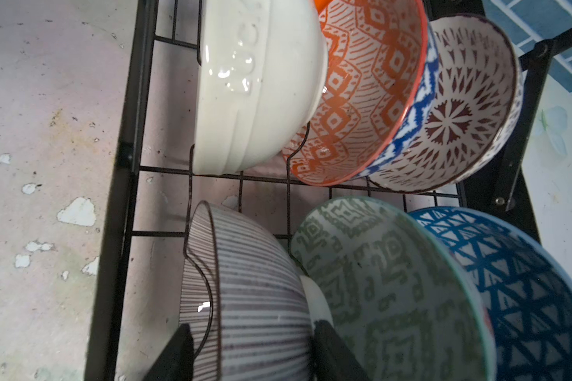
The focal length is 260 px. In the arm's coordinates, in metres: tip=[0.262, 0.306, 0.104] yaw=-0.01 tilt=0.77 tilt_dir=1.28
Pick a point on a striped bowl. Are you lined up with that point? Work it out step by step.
Striped bowl: pixel (252, 364)
Where the gripper would land if it went straight down: (246, 336)
Offset right in the image: about -0.007 m, ignoring height (the point only appears right of the landing spot because of the viewpoint)
Offset up in the image: about 0.001 m
Image right, in the arm's axes = (cos(yaw), sin(yaw)) = (cos(-0.01), sin(-0.01)) = (1.000, -0.010)
Image up, in the arm's axes = (-sin(yaw), cos(yaw)) = (0.010, 1.000)
Move = offset right * image right + offset up * image up = -0.007 * (1.000, -0.010) + 0.001 * (0.010, 1.000) = (-0.007, 0.001) m
New position = tip + move = (0.262, 0.306) + (-0.007, 0.001) = (0.255, 0.307) m
Distance to move = sqrt((-0.007)^2 + 0.001^2) = 0.007 m
Lined up (within 0.02 m)? 0.007 < 0.02, so yes
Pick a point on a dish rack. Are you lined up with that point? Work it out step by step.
Dish rack: pixel (493, 192)
Where the gripper would land if it went straight down: (246, 336)
Offset right in the image: about 0.222 m
Offset up in the image: about 0.076 m
Image right, in the arm's axes = (cos(yaw), sin(yaw)) = (cos(-0.01), sin(-0.01)) = (1.000, -0.010)
Image up, in the arm's axes = (-sin(yaw), cos(yaw)) = (0.010, 1.000)
Move = offset right * image right + offset up * image up = 0.222 * (1.000, -0.010) + 0.076 * (0.010, 1.000) = (0.223, 0.074) m
New position = tip + move = (0.262, 0.306) + (0.223, 0.074) = (0.485, 0.380) m
Distance to move = sqrt(0.223^2 + 0.074^2) = 0.235 m
Lined up (within 0.02 m)? 0.235 >= 0.02, so no
